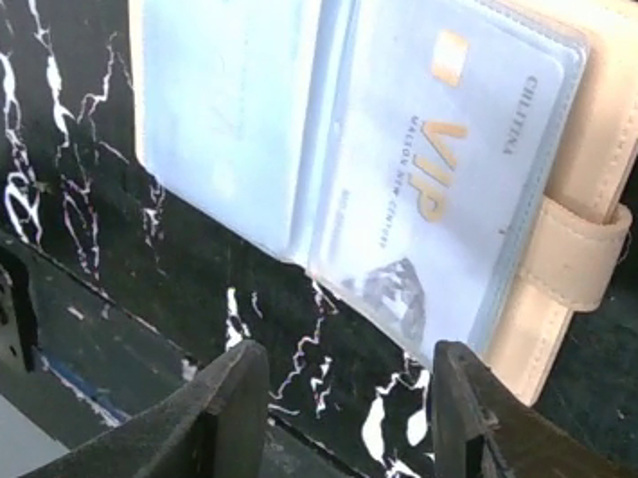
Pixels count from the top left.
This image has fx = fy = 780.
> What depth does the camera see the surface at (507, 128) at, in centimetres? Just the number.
16.1
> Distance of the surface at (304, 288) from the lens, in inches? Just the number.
9.7
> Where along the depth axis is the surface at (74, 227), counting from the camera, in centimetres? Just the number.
33.1
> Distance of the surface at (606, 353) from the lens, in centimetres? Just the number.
18.0
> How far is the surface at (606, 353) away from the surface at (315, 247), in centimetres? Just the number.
8.5
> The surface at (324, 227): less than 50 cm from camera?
Yes.
